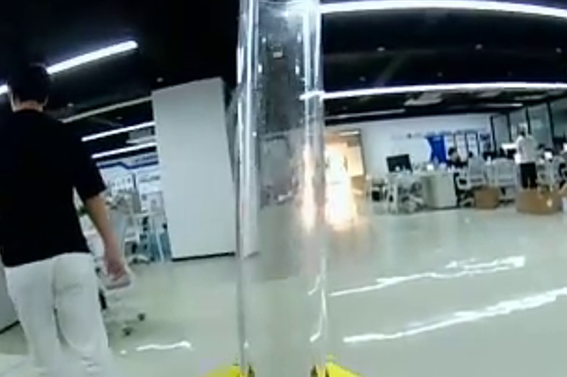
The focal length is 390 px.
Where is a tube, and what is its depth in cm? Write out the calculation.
Location: (277, 71)
Edge pixels: (239, 298), (324, 297)
Span in pixels = sqrt((324 - 239)^2 + (298 - 297)^2) = 85 px
True span ≈ 2.2 cm
Depth = focal length * true span / span in pixels = 390 * 2.2 / 85 = 10.1 cm
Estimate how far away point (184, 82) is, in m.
4.837
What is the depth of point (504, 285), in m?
2.850
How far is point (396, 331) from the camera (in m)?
2.403
